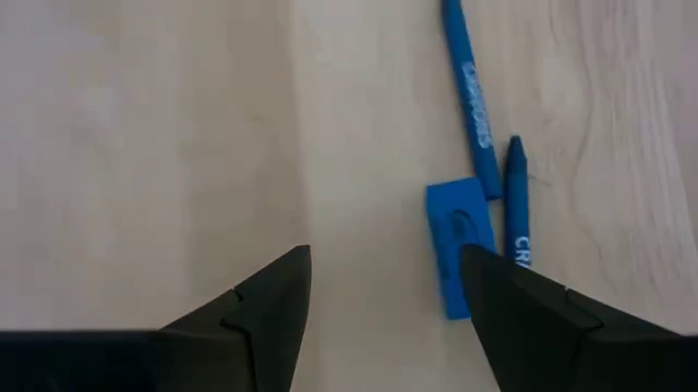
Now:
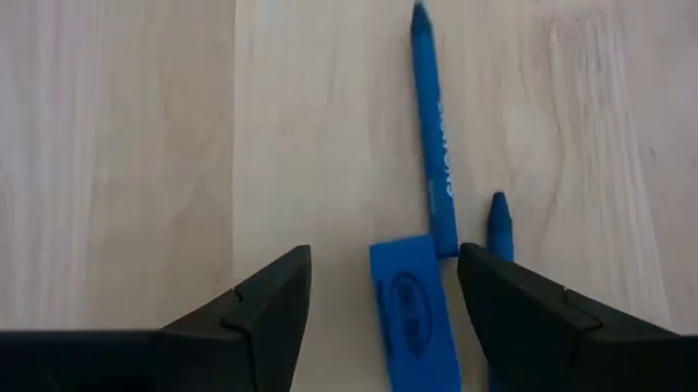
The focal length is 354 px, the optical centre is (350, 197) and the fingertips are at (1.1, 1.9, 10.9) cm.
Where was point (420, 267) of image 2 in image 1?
[470, 205]
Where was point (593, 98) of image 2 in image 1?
[620, 43]
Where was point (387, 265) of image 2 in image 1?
[441, 202]
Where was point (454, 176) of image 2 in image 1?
[492, 125]
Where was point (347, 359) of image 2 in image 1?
[407, 285]
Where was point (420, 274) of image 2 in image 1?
[470, 211]
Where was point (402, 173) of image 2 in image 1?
[447, 125]
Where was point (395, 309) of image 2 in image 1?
[449, 238]
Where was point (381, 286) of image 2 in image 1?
[435, 221]
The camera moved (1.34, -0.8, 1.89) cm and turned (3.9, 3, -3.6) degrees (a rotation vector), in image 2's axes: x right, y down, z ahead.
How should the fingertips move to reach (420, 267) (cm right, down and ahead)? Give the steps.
Match in image 1: (470, 205)
Lens distortion: small
Corrected for the turn = (470, 205) rotated by (-3.9, -3, 3.6) degrees = (449, 236)
Disparity in y = 236 - 267 = -31 px
Pixels from centre = 236 - 197 = 39 px
Depth = (focal length × move down - pixels from centre × move ahead) / disparity = (354 × (-0.8) - 39 × 1.89) / (-31) = (-283.2 - 73.71) / (-31) = -356.91 / (-31) = 11.5 cm
Right of the camera = (x - centre x) × depth / focal length = (420 - 350) × 11.5 / 354 = 2.3 cm
Down from the camera = (y - centre y) × depth / focal length = (267 - 197) × 11.5 / 354 = 2.3 cm
From the fingertips = (right, down, depth) - fingertips = (2.3, 2.3, 11.5) - (1.1, 1.9, 10.9) = (1.2, 0.4, 0.6) cm
If I closed now, would that point be between the fingertips? yes
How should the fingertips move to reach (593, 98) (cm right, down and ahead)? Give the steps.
Match in image 1: (620, 43)
Lens distortion: small
Corrected for the turn = (620, 43) rotated by (-3.9, -3, 3.6) degrees = (593, 91)
Disparity in y = 91 - 98 = -7 px, too small to triangulate
Depth by eye ≈ 12.4 cm
Right of the camera = (x - centre x) × depth / focal length = (593 - 350) × 12.4 / 354 = 8.5 cm
Down from the camera = (y - centre y) × depth / focal length = (98 - 197) × 12.4 / 354 = -3.5 cm
From the fingertips = (right, down, depth) - fingertips = (8.5, -3.5, 12.4) - (1.1, 1.9, 10.9) = (7.4, -5.4, 1.5) cm
If I closed now, would that point be between the fingertips? no
